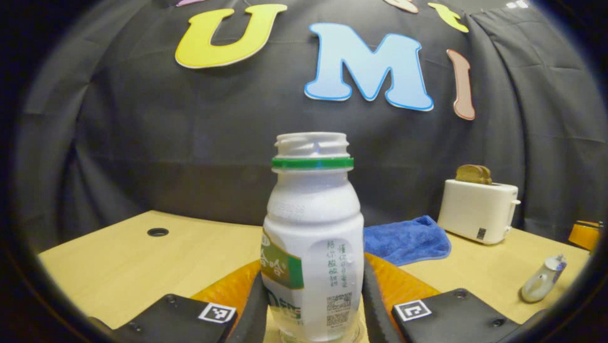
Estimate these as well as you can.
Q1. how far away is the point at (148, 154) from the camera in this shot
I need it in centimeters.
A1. 46.6

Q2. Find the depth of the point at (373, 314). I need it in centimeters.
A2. 6.7

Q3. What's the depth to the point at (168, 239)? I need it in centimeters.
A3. 36.8

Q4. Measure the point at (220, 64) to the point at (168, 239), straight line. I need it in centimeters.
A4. 52.2

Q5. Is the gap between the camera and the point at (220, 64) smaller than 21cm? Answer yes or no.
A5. No.

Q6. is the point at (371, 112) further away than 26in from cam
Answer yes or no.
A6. No.

